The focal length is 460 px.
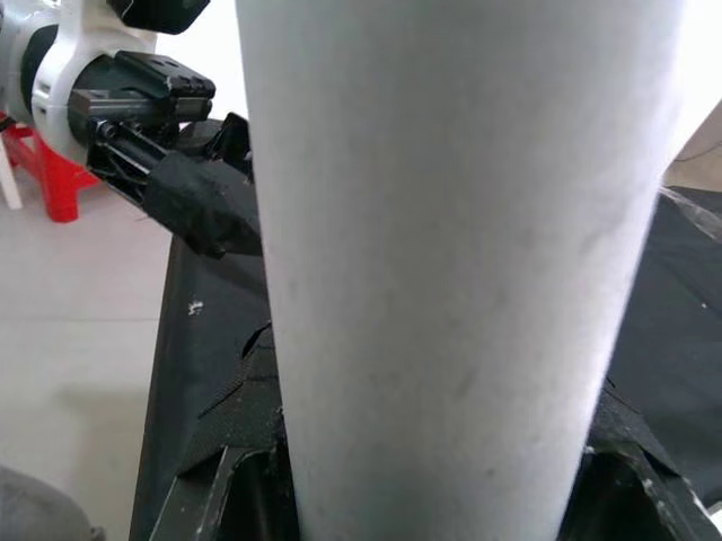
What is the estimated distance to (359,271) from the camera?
0.046 metres

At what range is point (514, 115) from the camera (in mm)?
38

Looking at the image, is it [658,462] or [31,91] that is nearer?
[658,462]

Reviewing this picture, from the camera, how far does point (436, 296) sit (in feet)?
0.148

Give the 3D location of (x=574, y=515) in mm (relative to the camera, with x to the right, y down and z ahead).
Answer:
(31, 35, 64)

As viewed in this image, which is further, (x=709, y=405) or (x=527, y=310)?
(x=709, y=405)

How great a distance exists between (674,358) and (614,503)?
1.381 ft

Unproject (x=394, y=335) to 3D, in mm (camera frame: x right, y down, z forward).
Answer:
(4, 7, 47)

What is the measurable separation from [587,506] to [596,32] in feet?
0.197

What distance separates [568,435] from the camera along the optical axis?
54 millimetres

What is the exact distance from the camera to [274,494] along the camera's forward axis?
6.2cm

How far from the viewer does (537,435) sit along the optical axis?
2.04 inches

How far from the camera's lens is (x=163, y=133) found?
197 millimetres

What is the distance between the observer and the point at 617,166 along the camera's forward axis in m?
0.041

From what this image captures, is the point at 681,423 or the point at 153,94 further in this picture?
the point at 681,423

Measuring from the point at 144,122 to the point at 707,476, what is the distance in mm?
405

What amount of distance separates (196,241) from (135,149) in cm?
4.3
